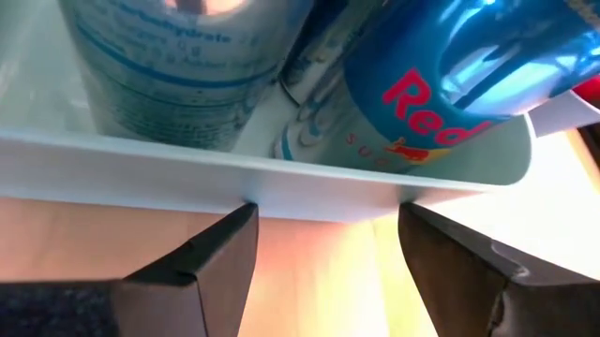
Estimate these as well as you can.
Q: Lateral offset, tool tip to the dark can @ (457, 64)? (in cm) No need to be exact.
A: 3 cm to the right
